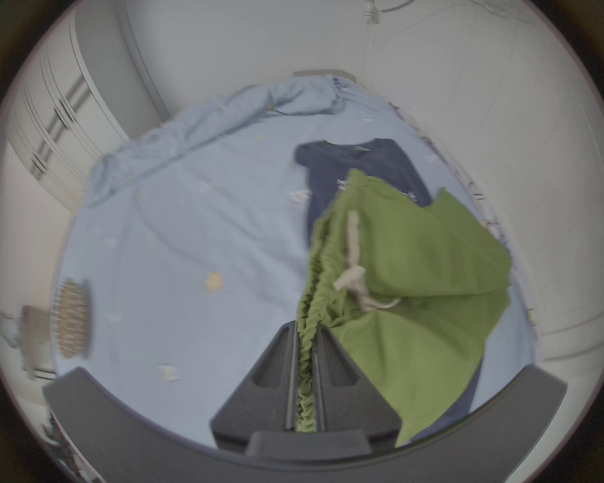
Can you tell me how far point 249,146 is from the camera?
0.415 m

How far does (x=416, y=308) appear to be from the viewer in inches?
7.40

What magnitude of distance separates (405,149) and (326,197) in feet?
1.086

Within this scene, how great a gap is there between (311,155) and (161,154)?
1.838 ft

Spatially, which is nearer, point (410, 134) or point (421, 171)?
point (421, 171)

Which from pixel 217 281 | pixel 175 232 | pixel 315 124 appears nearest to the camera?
pixel 217 281

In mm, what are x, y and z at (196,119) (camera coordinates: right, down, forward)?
(-388, -453, 449)

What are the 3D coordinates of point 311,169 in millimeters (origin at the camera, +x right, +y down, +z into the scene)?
(21, -148, 317)

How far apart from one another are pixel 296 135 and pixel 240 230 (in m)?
0.332

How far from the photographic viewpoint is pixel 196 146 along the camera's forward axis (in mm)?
446

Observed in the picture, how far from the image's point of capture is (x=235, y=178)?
0.359 m

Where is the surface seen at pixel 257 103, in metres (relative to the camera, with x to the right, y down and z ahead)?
(-0.153, -0.484, 0.457)

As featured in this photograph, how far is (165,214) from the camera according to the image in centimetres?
33.3

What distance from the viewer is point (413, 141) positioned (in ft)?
1.321

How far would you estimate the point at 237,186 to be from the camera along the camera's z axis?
1.132 ft

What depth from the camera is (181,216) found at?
32.4 centimetres

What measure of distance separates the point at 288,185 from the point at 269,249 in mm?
145

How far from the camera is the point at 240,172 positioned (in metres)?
0.366

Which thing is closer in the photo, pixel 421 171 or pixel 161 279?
pixel 161 279

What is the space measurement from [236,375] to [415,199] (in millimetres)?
440

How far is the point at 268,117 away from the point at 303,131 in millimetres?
188

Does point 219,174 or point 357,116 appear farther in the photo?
point 357,116

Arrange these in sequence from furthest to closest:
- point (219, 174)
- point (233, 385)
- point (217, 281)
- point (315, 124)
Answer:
point (315, 124) > point (219, 174) > point (217, 281) > point (233, 385)
